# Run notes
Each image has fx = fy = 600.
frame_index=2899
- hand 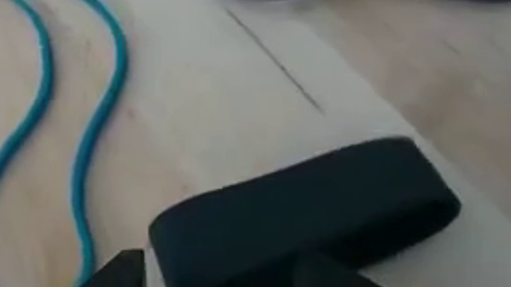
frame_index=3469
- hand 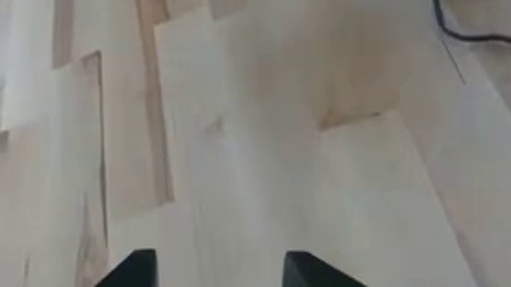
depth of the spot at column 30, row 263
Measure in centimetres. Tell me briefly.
I'd say 34.4cm.
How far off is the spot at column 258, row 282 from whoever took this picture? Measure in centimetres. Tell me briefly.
29.6cm, roughly.
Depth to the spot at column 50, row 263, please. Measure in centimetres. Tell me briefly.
Depth: 34.0cm.
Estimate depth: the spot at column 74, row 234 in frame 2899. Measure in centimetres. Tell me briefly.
Estimated at 13.4cm.
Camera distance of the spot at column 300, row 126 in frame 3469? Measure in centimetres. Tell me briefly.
It's roughly 34.3cm from the lens.
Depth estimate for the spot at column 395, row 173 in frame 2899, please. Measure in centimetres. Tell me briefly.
Its depth is about 11.9cm.
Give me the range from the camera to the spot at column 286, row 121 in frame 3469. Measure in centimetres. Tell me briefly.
It's about 34.8cm away.
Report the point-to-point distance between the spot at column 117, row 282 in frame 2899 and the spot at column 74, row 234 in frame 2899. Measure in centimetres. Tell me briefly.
~5.1cm
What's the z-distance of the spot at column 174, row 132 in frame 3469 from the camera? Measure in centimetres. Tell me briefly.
Looks like 36.9cm.
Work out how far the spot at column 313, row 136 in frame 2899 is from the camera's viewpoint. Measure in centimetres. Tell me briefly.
That's 13.5cm.
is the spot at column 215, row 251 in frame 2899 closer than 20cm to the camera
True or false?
True.
